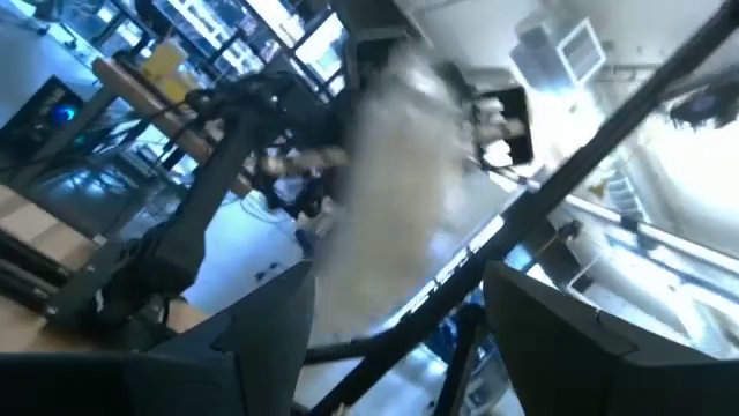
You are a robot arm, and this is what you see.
How far to go forward till I'm level with the blurred packet at <397, 184>? No need to be exact.
Answer:
113 millimeters.
